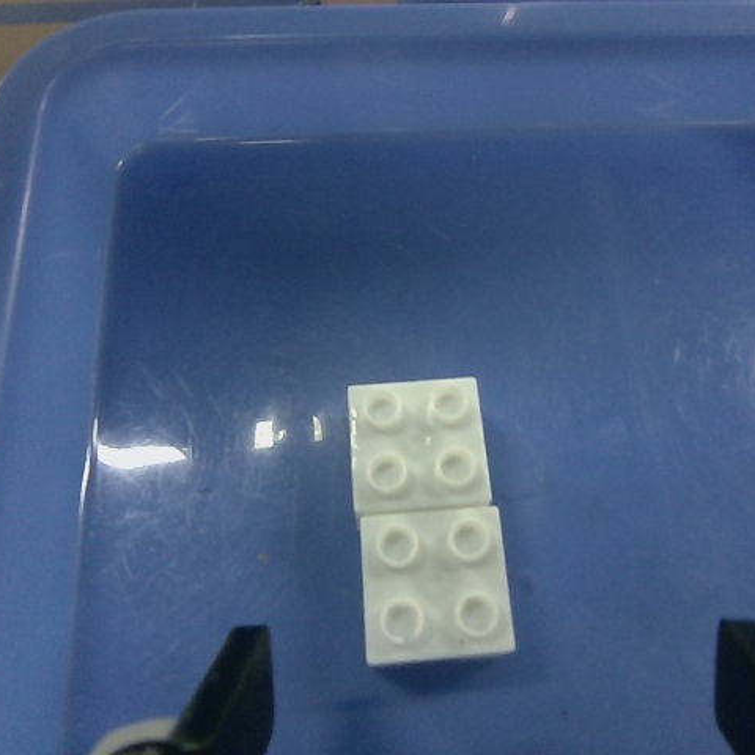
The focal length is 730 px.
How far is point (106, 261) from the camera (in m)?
0.211
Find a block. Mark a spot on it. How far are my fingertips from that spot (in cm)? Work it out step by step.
Where the fingertips would meet: at (489, 640), depth ≈ 16.0 cm
Block: at (434, 565), depth ≈ 16.2 cm
Forward = object depth - fingertip depth = 16.2 - 16.0 = 0.2 cm
Right of the fingertips ≈ -1.2 cm
Down from the fingertips ≈ -1.6 cm
Distance = √(forward² + right² + down²) = √(0.2² + (-1.2)² + (-1.6)²) = 2.0 cm
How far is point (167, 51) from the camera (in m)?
0.210
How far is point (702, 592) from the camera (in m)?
0.182
